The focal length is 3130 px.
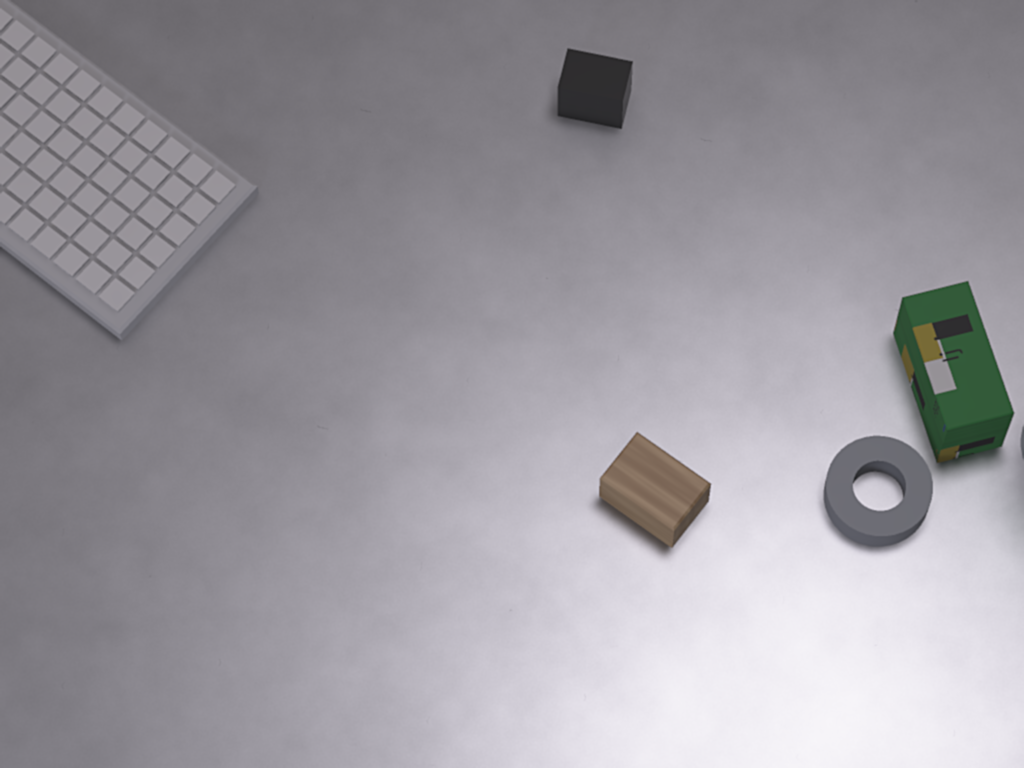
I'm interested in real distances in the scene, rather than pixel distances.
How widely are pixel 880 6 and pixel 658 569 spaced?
41.2 centimetres

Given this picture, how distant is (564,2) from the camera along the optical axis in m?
2.032

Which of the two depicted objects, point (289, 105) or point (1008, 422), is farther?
point (289, 105)

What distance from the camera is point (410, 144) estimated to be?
199.5cm

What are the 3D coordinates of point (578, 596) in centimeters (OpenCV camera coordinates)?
(4.0, 12.8, 188.0)

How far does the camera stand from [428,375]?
6.349ft

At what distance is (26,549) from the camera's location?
189.6 centimetres

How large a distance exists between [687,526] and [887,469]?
127 millimetres

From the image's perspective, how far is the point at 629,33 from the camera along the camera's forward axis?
2.023 meters

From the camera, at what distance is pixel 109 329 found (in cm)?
194.4

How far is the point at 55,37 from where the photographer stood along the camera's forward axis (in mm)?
2011

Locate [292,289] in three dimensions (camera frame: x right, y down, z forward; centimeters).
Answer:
(-13.7, -5.9, 195.8)

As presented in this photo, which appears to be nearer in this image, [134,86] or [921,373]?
[921,373]

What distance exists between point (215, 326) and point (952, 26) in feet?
1.683

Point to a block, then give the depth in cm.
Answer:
[594, 88], 196.4 cm

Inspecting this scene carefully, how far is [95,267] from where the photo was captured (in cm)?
194.7

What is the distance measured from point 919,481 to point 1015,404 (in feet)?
0.287
